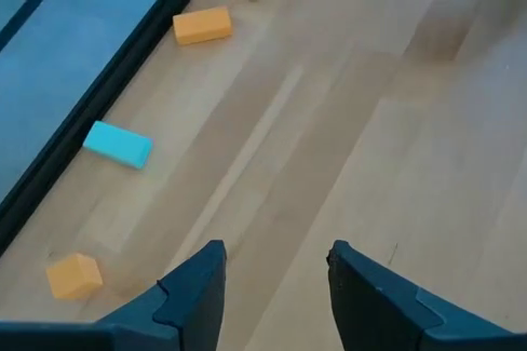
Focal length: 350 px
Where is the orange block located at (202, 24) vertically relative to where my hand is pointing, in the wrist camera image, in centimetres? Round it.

up: 10 centimetres

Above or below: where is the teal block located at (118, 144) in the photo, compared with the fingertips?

above

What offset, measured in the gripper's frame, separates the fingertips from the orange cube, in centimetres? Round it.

left: 15 centimetres, down: 10 centimetres and forward: 15 centimetres

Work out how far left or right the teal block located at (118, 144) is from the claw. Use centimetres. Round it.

left: 14 centimetres

